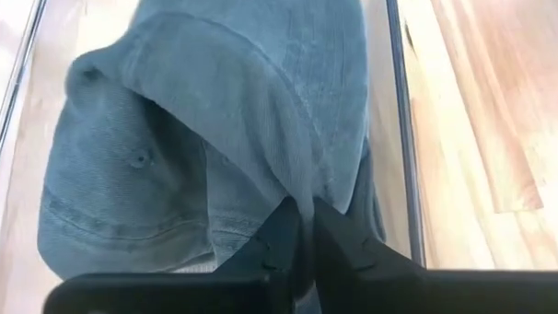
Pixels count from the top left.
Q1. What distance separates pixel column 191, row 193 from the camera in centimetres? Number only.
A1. 14.2

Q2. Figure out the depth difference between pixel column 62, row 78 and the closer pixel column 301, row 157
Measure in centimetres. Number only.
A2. 15.8

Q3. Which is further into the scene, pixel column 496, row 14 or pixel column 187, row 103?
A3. pixel column 496, row 14

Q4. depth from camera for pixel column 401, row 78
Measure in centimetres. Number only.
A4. 21.2

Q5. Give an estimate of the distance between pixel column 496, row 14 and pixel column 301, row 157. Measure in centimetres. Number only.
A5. 21.5

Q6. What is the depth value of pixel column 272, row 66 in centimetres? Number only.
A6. 11.6

